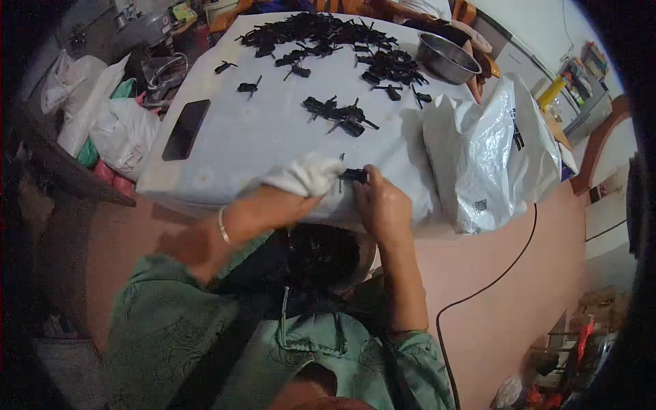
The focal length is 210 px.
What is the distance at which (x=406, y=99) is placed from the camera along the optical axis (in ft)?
1.453

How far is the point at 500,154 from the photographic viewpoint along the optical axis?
0.272 meters

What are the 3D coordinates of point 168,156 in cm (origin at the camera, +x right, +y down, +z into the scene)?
(-32.0, -9.9, 34.7)

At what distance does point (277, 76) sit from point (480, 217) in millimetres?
545

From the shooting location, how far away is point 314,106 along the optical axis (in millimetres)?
405

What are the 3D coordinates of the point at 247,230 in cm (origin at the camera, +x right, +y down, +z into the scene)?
(-8.8, 3.2, 24.2)

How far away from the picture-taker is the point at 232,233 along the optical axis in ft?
0.787

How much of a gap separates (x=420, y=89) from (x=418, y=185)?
0.991ft

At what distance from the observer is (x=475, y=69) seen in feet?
1.723

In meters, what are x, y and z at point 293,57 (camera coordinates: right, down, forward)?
(-0.075, -0.396, 0.466)

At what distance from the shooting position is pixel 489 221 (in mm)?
313

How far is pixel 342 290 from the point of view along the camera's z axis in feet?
1.612

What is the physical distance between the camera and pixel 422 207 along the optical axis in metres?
0.359

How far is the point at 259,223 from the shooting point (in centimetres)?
24.5
